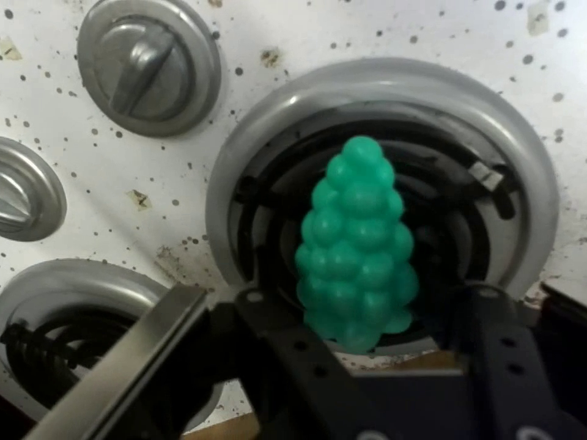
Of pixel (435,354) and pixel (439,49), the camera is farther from pixel (435,354).
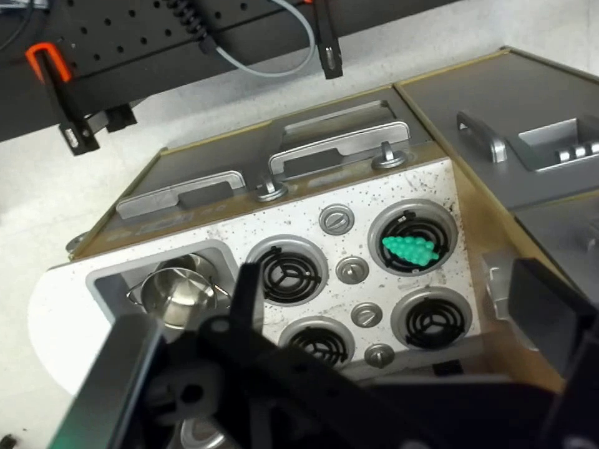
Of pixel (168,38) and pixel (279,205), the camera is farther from pixel (279,205).
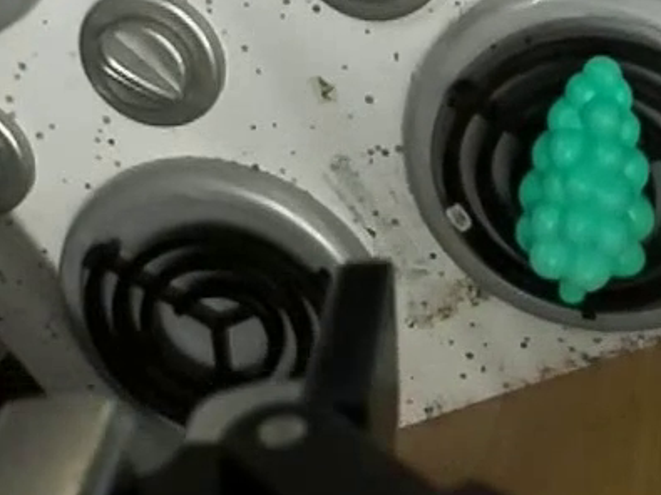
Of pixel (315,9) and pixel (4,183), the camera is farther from pixel (4,183).
